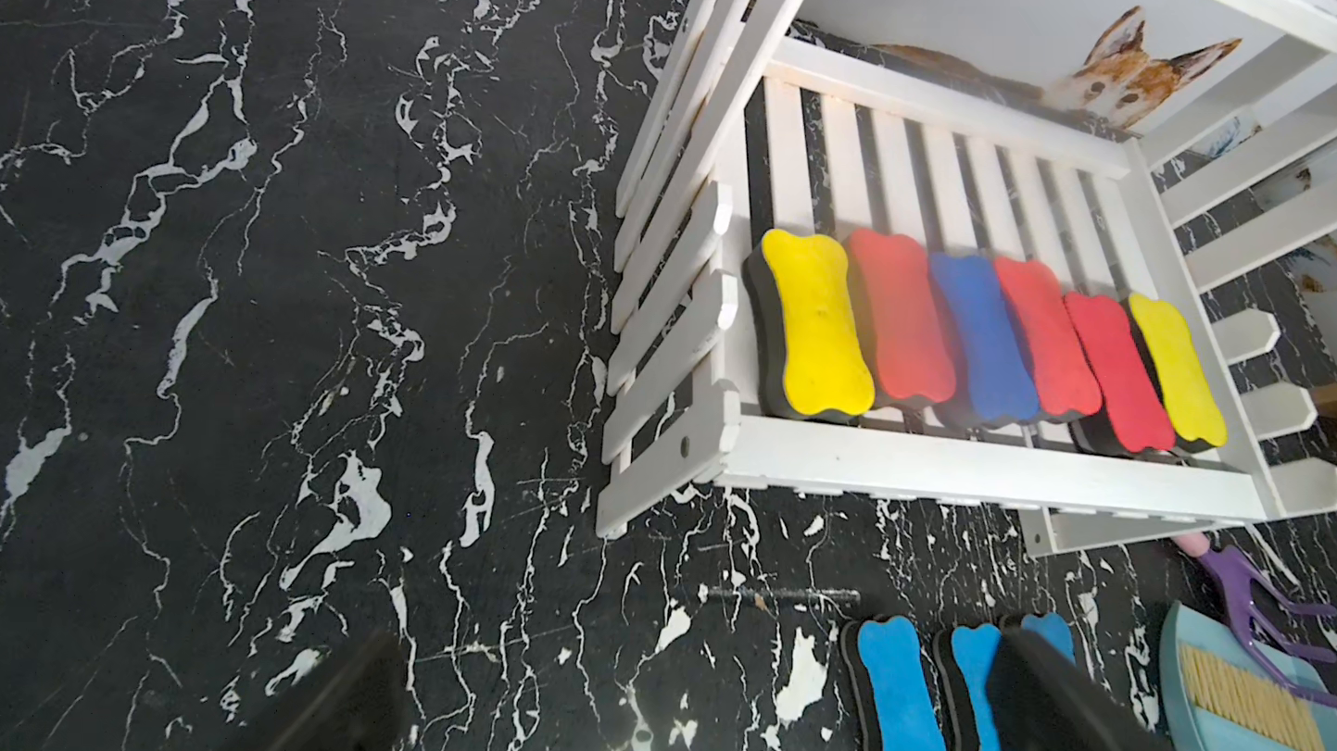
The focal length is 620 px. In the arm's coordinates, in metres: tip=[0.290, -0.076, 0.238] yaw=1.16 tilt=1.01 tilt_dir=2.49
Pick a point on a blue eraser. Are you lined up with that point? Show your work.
Blue eraser: pixel (1000, 396)
Spot straight below the gripper: (521, 670)
Error right in the picture ≈ 0.154 m
Error up in the picture ≈ 0.089 m
Picture right, in the arm's axes = (cos(yaw), sin(yaw)) = (cos(1.16), sin(1.16)) = (0.399, 0.917)
Picture up, in the arm's axes = (-sin(yaw), cos(yaw)) = (-0.917, 0.399)
Move = error right · picture right + error up · picture up = 0.154 · (0.399, 0.917) + 0.089 · (-0.917, 0.399) = (-0.020, 0.177) m
Goal = tip + move = (0.290, -0.076) + (-0.020, 0.177) = (0.270, 0.101) m
Length of the move = √((-0.020)² + 0.177²) = 0.178 m
Lined up (within 0.02 m)? 0.178 ≥ 0.02, so no
